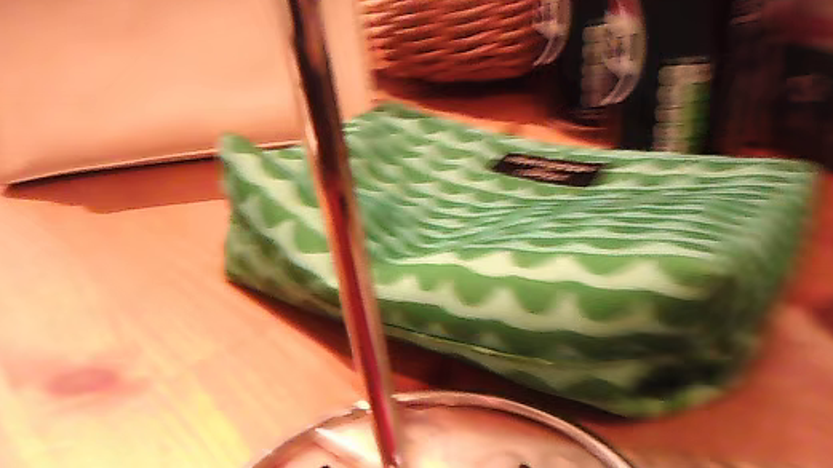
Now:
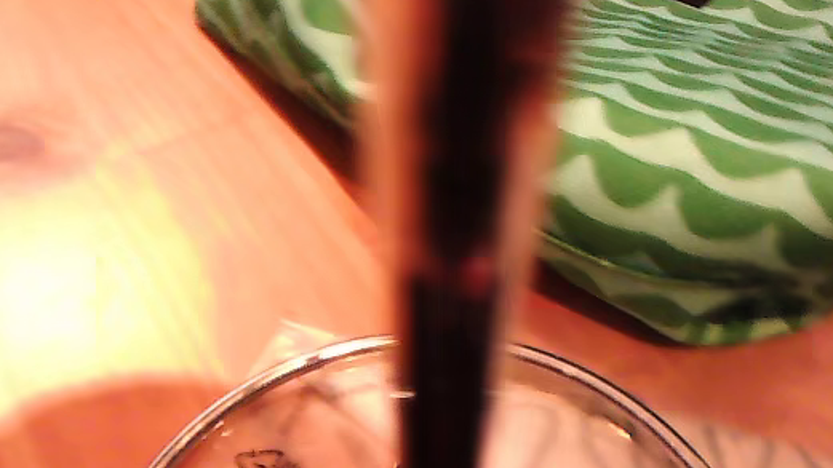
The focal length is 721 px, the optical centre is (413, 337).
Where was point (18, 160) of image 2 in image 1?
[99, 391]
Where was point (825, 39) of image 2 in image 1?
[684, 184]
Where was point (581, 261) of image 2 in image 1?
[525, 364]
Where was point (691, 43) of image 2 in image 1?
[580, 208]
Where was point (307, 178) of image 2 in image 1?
[316, 360]
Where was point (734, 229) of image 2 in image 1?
[618, 309]
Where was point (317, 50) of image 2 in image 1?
[308, 266]
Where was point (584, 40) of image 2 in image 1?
[502, 223]
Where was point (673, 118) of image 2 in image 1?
[559, 250]
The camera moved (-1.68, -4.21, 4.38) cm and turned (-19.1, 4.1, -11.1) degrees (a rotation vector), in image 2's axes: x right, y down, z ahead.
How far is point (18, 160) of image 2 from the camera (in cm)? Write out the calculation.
Match in image 1: (99, 391)
Lens distortion: small
Corrected for the turn = (99, 391) rotated by (19.1, -4.1, 11.1) degrees = (38, 72)
Disparity in y = 72 - 160 = -88 px
Pixels from centre = 72 - 337 = -265 px
Depth = (focal length · move down - pixels from centre · move ahead) / disparity = (721 · (-4.21) - (-265) · 4.38) / (-88) = (-3035.41 - (-1160.7)) / (-88) = -1874.71 / (-88) = 21.3 cm
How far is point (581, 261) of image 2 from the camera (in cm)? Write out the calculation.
Match in image 1: (525, 364)
Lens distortion: small
Corrected for the turn = (525, 364) rotated by (19.1, -4.1, 11.1) degrees = (492, 137)
Disparity in y = 137 - 261 = -124 px
Pixels from centre = 137 - 337 = -200 px
Depth = (focal length · move down - pixels from centre · move ahead) / disparity = (721 · (-4.21) - (-200) · 4.38) / (-124) = (-3035.41 - (-876)) / (-124) = -2159.41 / (-124) = 17.4 cm
